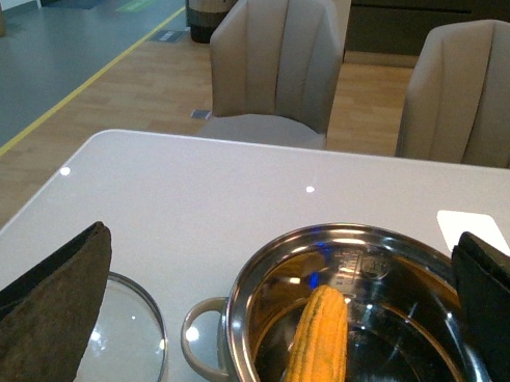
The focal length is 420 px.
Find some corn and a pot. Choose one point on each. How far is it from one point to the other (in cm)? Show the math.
Corn: pixel (318, 357), depth ≈ 29.8 cm
Pot: pixel (410, 347), depth ≈ 39.9 cm
Gap across the image ≈ 11.6 cm
Depth gap = 39.9 − 29.8 = 10.1 cm
Total distance = √(gap across the image² + depth gap²) = √(11.6² + 10.1²) = 15.4 cm
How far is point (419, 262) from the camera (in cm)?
39.1
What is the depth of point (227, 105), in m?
1.59
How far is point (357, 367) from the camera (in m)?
0.40
